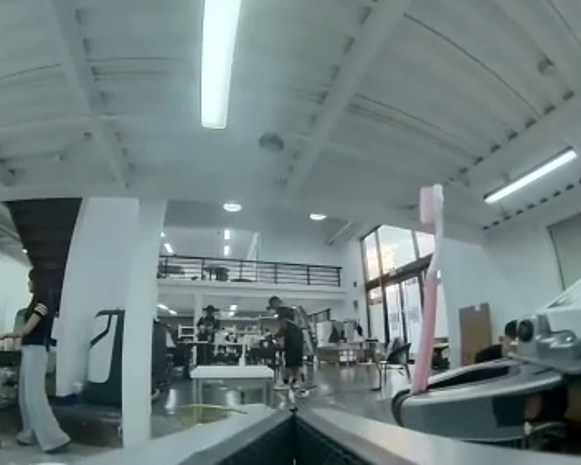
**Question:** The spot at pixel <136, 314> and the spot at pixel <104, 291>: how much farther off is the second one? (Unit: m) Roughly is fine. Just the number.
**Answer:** 0.3

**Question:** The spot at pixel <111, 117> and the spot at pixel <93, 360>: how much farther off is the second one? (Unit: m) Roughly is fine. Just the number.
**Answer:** 0.3

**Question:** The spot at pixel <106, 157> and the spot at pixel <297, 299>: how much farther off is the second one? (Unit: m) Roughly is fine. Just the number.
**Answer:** 2.9

